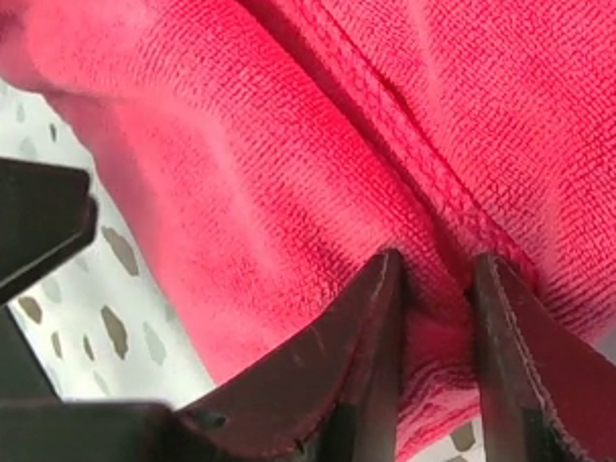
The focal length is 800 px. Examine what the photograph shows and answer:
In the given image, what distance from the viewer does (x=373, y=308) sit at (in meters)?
0.113

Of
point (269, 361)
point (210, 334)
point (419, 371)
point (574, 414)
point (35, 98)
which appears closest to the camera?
point (574, 414)

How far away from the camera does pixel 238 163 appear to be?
0.501ft

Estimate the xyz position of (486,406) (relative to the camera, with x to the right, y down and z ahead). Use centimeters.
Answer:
(2.7, 2.6, 11.8)

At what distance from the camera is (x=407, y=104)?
147 millimetres

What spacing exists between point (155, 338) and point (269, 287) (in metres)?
0.120

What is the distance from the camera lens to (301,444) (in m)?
0.066

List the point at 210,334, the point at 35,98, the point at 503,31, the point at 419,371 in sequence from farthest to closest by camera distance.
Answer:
the point at 35,98, the point at 210,334, the point at 419,371, the point at 503,31

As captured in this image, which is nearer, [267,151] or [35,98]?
[267,151]

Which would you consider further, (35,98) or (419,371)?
(35,98)

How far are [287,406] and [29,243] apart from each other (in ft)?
0.298

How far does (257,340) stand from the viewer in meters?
0.169

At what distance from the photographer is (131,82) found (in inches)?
6.44

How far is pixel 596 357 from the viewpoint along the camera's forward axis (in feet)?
0.302

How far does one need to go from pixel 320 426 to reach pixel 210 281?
0.334 feet

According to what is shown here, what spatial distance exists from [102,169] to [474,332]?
0.103m

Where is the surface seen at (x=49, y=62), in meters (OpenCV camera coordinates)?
(-0.054, -0.036, 0.178)

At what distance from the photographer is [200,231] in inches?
6.74

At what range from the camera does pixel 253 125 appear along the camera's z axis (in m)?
0.149

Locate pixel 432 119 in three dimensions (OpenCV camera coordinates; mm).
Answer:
(22, -20, 142)

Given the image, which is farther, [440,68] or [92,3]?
[92,3]

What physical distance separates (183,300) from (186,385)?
3.52 inches

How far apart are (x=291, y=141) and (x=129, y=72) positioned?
3.8 cm
